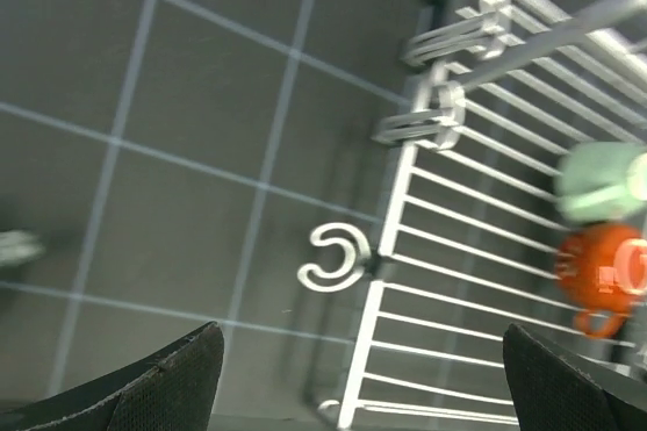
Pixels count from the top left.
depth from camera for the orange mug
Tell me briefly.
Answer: Somewhere near 39.5 cm.
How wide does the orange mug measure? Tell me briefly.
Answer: Something like 8.1 cm.
